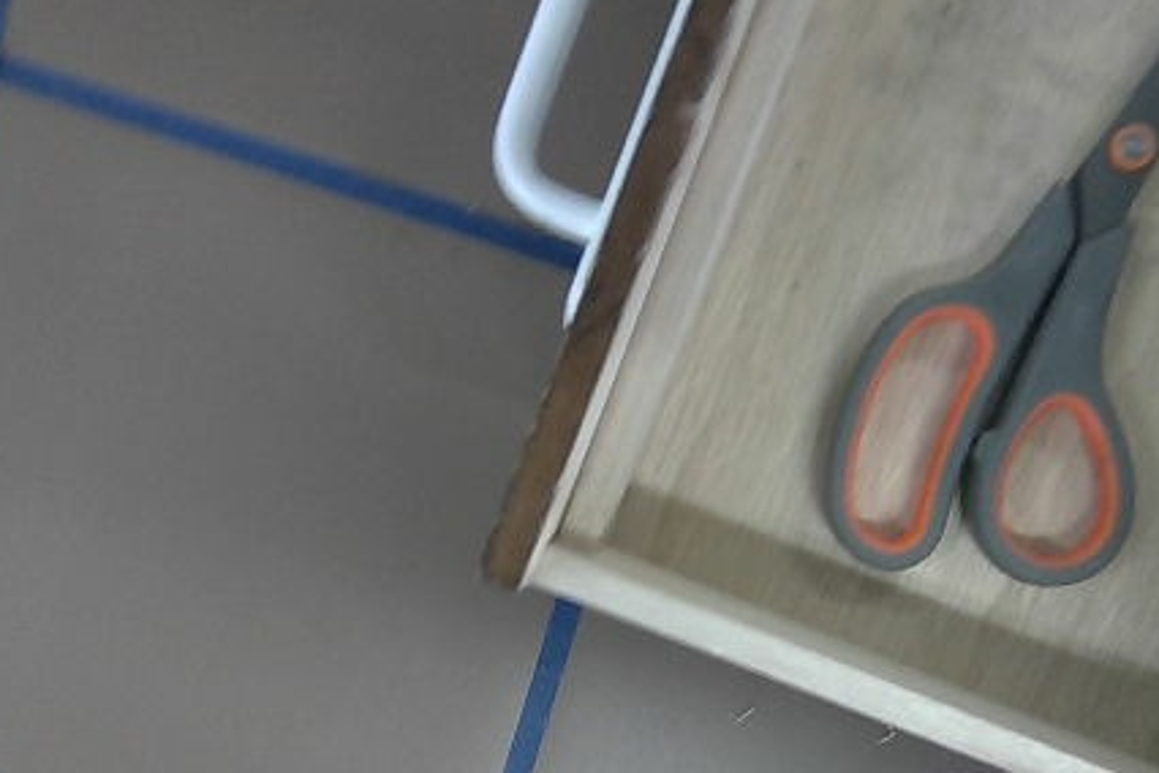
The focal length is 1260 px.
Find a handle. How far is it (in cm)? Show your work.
Location: (1051, 474)
Endpoints: (1050, 300), (1050, 583)
Size in the image = 583 − 300 = 283 px
Physical size ≈ 8.3 cm
Distance = focal length × physical size / size in the image = 1260 × 8.3 / 283 = 37.0 cm
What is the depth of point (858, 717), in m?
0.46
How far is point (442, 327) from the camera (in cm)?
44.3
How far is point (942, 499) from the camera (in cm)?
37.1
